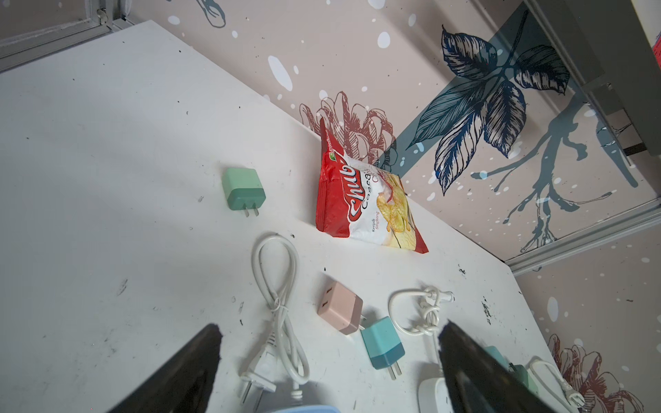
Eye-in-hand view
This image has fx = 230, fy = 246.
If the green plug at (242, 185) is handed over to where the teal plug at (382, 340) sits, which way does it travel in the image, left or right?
right
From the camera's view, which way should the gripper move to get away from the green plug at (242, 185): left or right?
right
